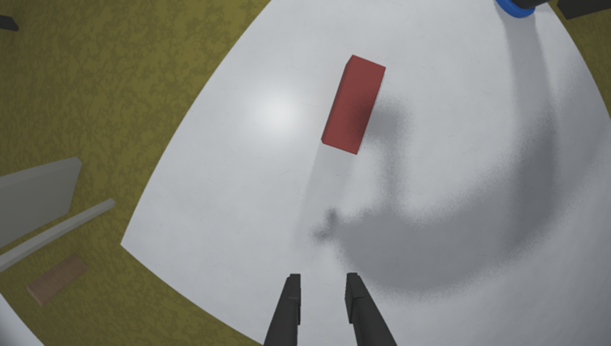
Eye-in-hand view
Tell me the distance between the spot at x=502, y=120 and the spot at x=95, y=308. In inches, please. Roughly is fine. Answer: Approx. 106 inches.
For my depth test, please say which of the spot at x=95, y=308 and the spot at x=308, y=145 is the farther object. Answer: The spot at x=95, y=308.
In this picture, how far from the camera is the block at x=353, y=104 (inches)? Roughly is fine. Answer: Approx. 10 inches.
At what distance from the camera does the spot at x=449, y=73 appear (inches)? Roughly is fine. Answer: Approx. 11 inches.
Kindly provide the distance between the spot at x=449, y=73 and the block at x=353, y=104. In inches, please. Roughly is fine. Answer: Approx. 6 inches.
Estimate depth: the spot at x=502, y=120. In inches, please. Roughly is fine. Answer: Approx. 12 inches.
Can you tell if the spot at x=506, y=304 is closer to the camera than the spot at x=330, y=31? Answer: No.
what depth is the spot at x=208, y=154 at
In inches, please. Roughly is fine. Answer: Approx. 13 inches.
